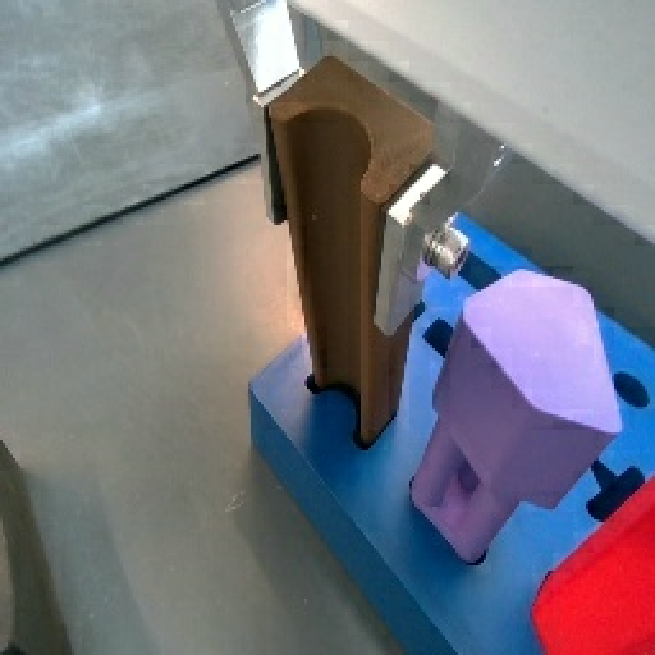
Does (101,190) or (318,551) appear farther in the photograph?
(101,190)

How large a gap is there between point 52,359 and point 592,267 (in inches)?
17.81

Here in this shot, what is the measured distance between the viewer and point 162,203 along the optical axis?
1.372 ft

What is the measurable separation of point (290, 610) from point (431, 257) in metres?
0.185

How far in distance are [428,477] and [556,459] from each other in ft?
0.231

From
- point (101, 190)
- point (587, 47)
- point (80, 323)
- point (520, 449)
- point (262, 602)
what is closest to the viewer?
point (587, 47)

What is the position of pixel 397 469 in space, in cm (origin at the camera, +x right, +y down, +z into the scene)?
(4.4, 6.0, 22.5)

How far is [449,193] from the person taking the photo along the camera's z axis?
0.110 m

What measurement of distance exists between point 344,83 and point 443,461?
0.131m

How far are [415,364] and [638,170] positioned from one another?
0.207 m

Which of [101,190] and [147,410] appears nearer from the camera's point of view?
[147,410]

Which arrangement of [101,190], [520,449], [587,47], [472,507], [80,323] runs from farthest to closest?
1. [101,190]
2. [80,323]
3. [472,507]
4. [520,449]
5. [587,47]

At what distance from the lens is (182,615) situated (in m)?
0.223

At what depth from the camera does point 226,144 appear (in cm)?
45.6

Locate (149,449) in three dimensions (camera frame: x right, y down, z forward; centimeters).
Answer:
(-11.7, 6.3, 27.4)

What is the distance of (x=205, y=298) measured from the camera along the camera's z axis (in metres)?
0.353

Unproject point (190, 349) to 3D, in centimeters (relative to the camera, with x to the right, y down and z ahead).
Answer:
(-10.4, 1.3, 32.2)

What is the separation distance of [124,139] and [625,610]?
45.8cm

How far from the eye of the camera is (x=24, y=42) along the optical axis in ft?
1.199

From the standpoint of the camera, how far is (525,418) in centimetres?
13.2

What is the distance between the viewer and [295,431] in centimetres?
23.3

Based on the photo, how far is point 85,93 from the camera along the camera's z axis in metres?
0.387

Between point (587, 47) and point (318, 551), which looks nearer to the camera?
point (587, 47)
